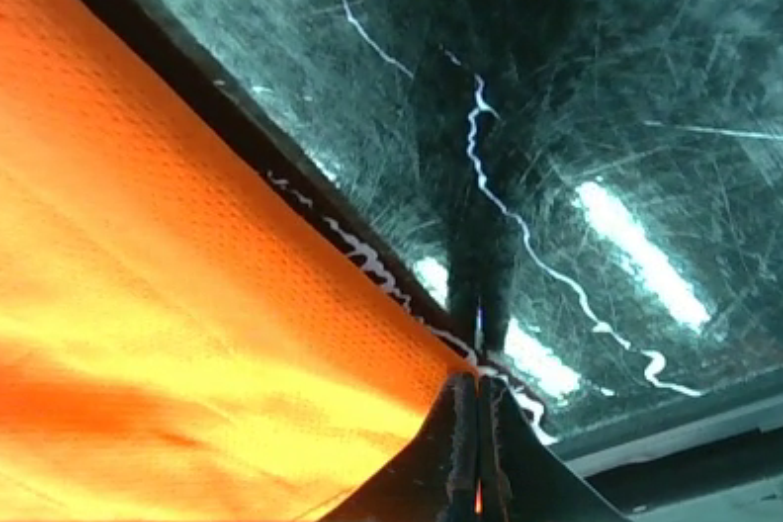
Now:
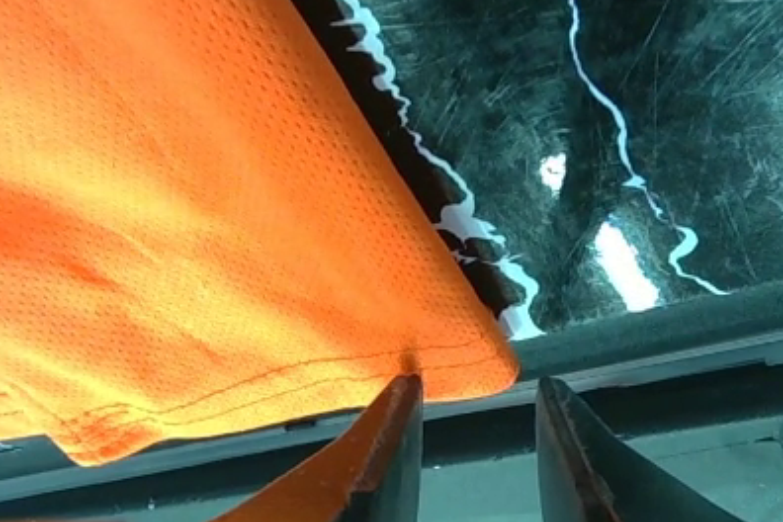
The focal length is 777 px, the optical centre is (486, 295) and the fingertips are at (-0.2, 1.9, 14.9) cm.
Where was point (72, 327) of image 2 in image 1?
[173, 484]
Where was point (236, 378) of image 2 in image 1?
[313, 503]
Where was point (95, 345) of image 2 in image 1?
[194, 495]
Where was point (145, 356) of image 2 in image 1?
[235, 497]
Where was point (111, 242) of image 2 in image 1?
[195, 411]
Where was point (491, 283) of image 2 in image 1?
[504, 409]
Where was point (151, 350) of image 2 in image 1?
[239, 491]
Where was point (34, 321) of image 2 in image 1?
[142, 485]
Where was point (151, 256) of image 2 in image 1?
[228, 416]
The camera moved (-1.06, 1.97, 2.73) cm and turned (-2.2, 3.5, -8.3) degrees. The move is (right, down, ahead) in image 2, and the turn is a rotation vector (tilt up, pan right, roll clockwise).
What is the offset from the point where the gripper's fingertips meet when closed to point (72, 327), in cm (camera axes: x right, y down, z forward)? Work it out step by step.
Match in image 1: (173, 484)
Lens distortion: small
Corrected for the turn = (173, 484) rotated by (2.2, -3.5, 8.3) degrees = (96, 406)
Disparity in y = 406 − 327 = 79 px
Pixels from centre = 406 − 295 = 111 px
Depth = (focal length × move down − pixels from centre × move ahead) ÷ disparity = (777 × 1.97 − 111 × 2.73) ÷ 79 = (1530.69 − 303.03) ÷ 79 = 1227.66 ÷ 79 = 15.5 cm
Right of the camera = (x − centre x) × depth ÷ focal length = (72 − 486) × 15.5 ÷ 777 = -8.3 cm
Down from the camera = (y − centre y) × depth ÷ focal length = (327 − 295) × 15.5 ÷ 777 = 0.6 cm
Offset = (right, down, depth) − fingertips = (-8.3, 0.6, 15.5) − (-0.2, 1.9, 14.9) = (-8.1, -1.3, 0.6) cm
Between the fingers? no
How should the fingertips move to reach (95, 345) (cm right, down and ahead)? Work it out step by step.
Match in image 1: (194, 495)
Lens distortion: small
Corrected for the turn = (194, 495) rotated by (2.2, -3.5, 8.3) degrees = (117, 420)
Disparity in y = 420 − 345 = 75 px
Pixels from centre = 420 − 295 = 125 px
Depth = (focal length × move down − pixels from centre × move ahead) ÷ disparity = (777 × 1.97 − 125 × 2.73) ÷ 75 = (1530.69 − 341.25) ÷ 75 = 1189.44 ÷ 75 = 15.9 cm
Right of the camera = (x − centre x) × depth ÷ focal length = (95 − 486) × 15.9 ÷ 777 = -8.0 cm
Down from the camera = (y − centre y) × depth ÷ focal length = (345 − 295) × 15.9 ÷ 777 = 1.0 cm
Offset = (right, down, depth) − fingertips = (-8.0, 1.0, 15.9) − (-0.2, 1.9, 14.9) = (-7.8, -0.9, 1.0) cm
Between the fingers? no
